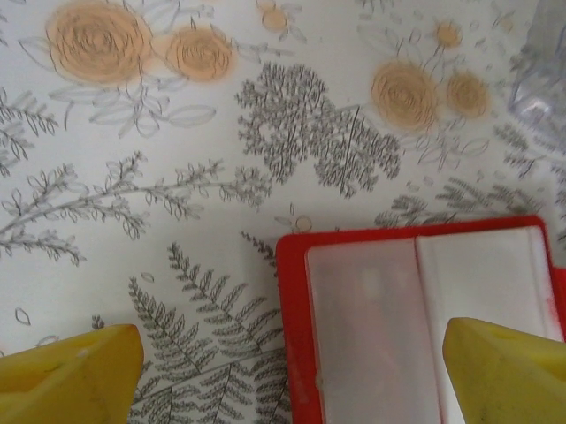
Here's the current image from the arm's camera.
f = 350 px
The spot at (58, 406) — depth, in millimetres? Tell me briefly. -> The spot at (58, 406) has a depth from the camera of 62 millimetres.
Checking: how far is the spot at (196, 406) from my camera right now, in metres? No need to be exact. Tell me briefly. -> In this image, the depth of the spot at (196, 406) is roughly 0.13 metres.
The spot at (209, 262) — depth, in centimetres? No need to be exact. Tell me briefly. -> The depth of the spot at (209, 262) is 14 centimetres.
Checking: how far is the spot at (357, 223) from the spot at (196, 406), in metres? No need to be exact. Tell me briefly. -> The distance of the spot at (357, 223) from the spot at (196, 406) is about 0.10 metres.
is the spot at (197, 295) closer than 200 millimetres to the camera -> Yes.
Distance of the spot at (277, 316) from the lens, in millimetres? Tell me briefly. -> The camera sees the spot at (277, 316) at a depth of 144 millimetres.
